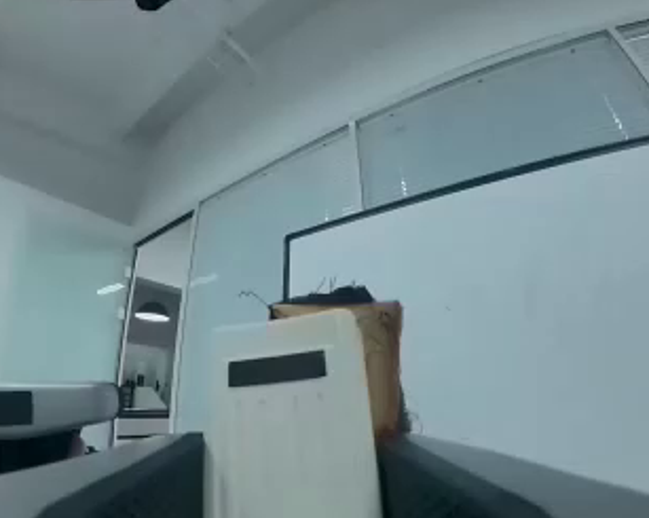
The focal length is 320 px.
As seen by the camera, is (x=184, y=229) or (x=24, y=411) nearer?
(x=24, y=411)

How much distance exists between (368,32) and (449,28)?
17.87 inches

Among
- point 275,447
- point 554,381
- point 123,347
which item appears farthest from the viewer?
point 123,347

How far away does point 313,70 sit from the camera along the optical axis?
1668 mm

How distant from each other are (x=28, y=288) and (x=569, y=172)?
8.689ft

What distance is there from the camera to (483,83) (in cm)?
109.8

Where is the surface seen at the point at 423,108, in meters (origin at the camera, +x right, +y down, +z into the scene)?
(0.404, -0.602, 1.220)

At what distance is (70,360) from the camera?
5.563 feet

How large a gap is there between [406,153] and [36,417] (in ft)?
4.199

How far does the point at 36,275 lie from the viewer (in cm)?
165.1

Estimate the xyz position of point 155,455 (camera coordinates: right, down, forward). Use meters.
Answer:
(-0.043, 0.051, 0.066)

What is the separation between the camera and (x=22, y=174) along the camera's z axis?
66.87 inches

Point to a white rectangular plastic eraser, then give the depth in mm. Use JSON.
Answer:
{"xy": [288, 508], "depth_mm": 71}

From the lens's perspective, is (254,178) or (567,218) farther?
(254,178)

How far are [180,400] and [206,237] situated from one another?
35.96 inches

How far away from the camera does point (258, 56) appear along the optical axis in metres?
2.104

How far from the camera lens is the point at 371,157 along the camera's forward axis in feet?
4.237

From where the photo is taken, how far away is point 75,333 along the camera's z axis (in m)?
1.773
